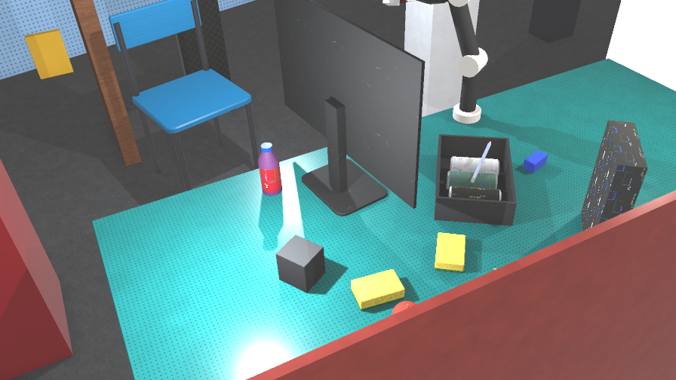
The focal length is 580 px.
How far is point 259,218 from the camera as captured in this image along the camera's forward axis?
157.3 centimetres

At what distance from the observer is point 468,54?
1776 millimetres

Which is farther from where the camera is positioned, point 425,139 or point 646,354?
point 425,139

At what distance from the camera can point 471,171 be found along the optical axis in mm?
1648

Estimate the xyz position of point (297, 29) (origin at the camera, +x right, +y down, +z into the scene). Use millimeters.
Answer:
(-106, -422, 1533)

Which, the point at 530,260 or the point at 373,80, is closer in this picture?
the point at 530,260

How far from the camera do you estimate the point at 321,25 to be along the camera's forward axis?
4.660 feet

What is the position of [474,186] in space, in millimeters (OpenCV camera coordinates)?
(373, -9, 1592)

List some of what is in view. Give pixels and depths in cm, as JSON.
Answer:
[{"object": "box", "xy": [615, 175], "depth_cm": 124.4}, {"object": "block", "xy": [535, 161], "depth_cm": 167.4}, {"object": "sponge", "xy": [450, 252], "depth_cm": 140.3}]

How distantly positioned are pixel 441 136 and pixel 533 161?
26.8cm

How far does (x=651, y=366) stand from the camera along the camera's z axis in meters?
1.664

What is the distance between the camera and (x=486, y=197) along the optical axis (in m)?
1.532

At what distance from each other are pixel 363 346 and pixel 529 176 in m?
0.952

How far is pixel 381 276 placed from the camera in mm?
1346

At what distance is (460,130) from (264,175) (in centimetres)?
67.2

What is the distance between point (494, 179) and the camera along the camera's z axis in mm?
1583

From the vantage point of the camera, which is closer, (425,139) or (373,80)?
(373,80)

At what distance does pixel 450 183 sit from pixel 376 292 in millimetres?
442
